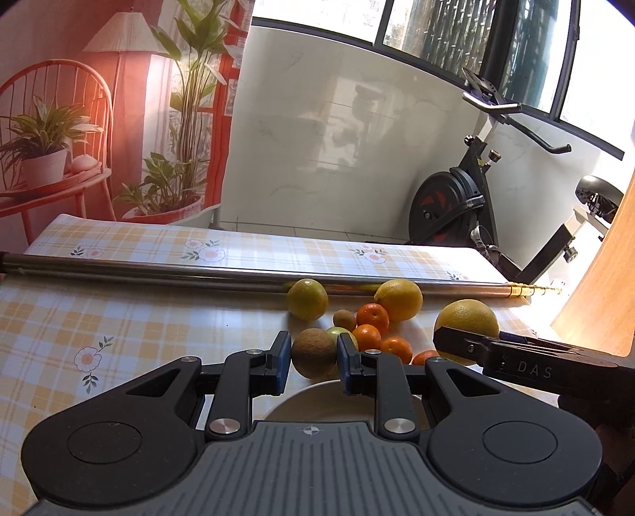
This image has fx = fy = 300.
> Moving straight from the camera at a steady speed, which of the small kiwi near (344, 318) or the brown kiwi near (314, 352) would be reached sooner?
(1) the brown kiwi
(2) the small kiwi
1
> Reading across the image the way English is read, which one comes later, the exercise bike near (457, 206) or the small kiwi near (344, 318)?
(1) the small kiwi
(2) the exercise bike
2
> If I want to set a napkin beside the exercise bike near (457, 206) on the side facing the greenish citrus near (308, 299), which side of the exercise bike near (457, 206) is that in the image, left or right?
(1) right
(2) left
2
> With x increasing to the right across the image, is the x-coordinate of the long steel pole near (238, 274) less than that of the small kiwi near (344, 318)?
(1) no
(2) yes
2
